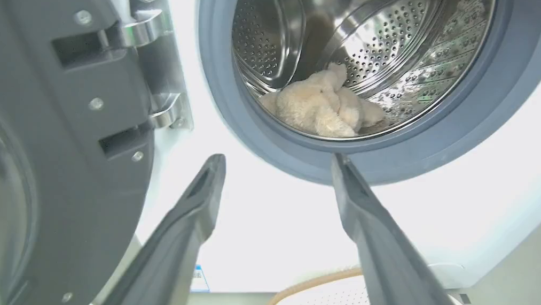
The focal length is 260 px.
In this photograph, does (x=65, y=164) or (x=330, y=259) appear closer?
(x=65, y=164)

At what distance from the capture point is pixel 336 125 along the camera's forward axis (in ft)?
1.31

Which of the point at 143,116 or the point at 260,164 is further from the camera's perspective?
the point at 260,164

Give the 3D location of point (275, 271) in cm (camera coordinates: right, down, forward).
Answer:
(0.7, 20.7, 45.7)

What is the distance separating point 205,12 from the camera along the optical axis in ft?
0.71

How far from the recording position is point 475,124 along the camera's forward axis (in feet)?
0.92

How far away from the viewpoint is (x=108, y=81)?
189 mm

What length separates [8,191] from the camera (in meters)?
0.18

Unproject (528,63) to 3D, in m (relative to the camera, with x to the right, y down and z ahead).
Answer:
(0.251, -0.086, 0.227)

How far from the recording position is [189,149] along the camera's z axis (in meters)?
0.31

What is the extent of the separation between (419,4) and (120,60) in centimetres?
61.5

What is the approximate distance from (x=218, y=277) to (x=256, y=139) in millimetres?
306

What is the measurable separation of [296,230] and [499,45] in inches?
13.35

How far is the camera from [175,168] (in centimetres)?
32.1

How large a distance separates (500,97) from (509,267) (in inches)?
21.42

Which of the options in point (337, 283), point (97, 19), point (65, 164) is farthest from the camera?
point (337, 283)

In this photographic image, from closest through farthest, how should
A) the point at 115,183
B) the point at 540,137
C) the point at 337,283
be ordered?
the point at 115,183
the point at 540,137
the point at 337,283

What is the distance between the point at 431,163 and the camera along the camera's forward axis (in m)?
0.31

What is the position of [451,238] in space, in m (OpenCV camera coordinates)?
(0.281, 0.136, 0.389)

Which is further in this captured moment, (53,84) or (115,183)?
(115,183)

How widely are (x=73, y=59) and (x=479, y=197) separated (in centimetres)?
46.4

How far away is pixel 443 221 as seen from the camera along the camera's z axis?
366 millimetres

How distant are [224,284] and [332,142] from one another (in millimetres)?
334
